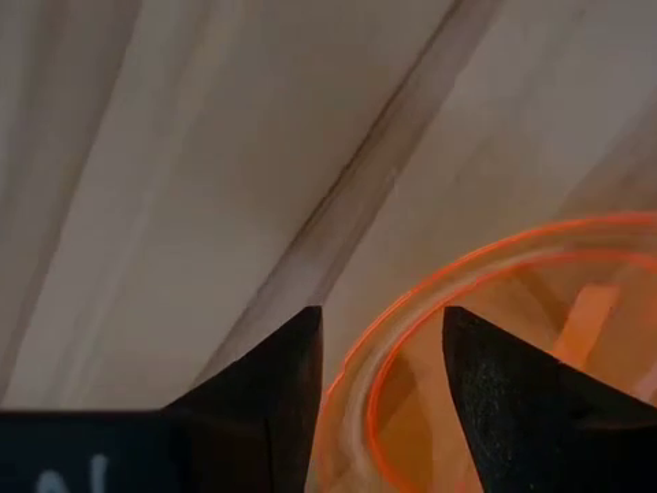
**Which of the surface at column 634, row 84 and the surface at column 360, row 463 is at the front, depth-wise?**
surface at column 634, row 84

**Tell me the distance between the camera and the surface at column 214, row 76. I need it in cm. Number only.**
9.7

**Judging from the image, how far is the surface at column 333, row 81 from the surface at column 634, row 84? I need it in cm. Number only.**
7.0

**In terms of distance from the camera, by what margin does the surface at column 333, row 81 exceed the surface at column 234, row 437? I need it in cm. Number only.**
5.2

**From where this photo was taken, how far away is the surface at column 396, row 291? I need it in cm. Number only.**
12.2

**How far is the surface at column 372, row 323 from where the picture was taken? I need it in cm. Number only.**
12.6

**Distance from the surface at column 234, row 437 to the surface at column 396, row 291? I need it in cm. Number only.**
8.1

